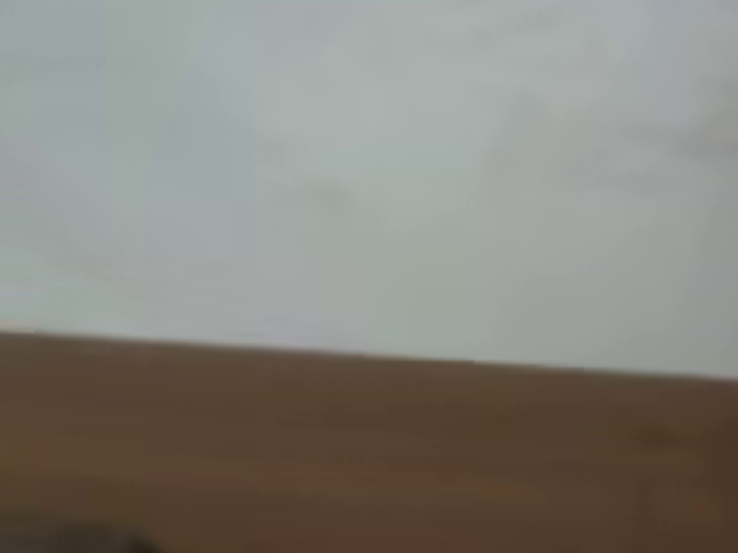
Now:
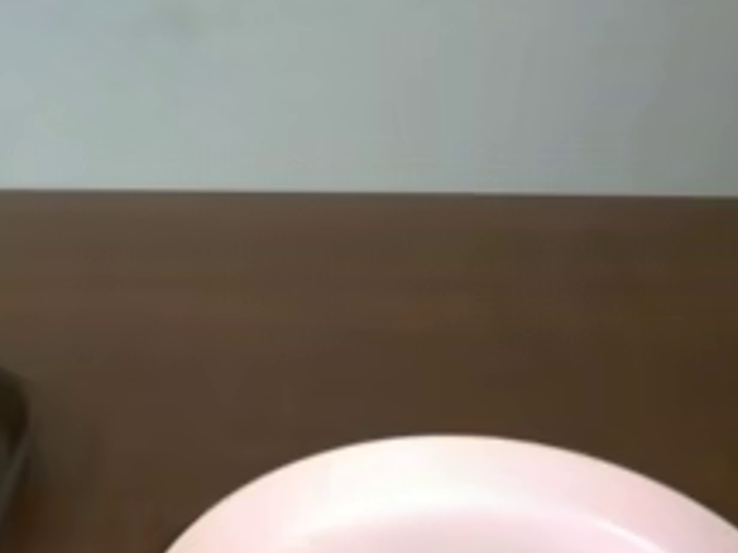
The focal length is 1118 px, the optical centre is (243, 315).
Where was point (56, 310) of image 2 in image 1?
[198, 475]
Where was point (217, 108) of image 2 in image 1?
[358, 277]
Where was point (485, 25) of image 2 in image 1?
[625, 213]
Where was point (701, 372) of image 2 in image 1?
out of view
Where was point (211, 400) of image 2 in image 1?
out of view
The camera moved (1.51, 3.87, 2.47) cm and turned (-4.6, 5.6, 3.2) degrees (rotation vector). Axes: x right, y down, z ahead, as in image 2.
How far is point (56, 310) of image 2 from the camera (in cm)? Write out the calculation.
In image 1: (198, 475)
Lens distortion: small
Without the rotation = (198, 475) rotated by (4.6, -5.6, -3.2) degrees = (95, 390)
Shift in y = 390 - 310 = 80 px
Pixels from centre = 390 - 315 = 75 px
Depth = (focal length * move down - pixels from centre * move ahead) / shift = (1118 * 3.87 - 75 * 2.47) / 80 = (4326.66 - 185.25) / 80 = 4141.41 / 80 = 51.8 cm
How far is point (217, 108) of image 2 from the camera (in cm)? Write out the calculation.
In image 1: (358, 277)
Lens distortion: small
Without the rotation = (358, 277) rotated by (4.6, -5.6, -3.2) degrees = (244, 184)
Shift in y = 184 - 108 = 76 px
Pixels from centre = 184 - 315 = -131 px
Depth = (focal length * move down - pixels from centre * move ahead) / shift = (1118 * 3.87 - (-131) * 2.47) / 76 = (4326.66 - (-323.57)) / 76 = 4650.23 / 76 = 61.2 cm
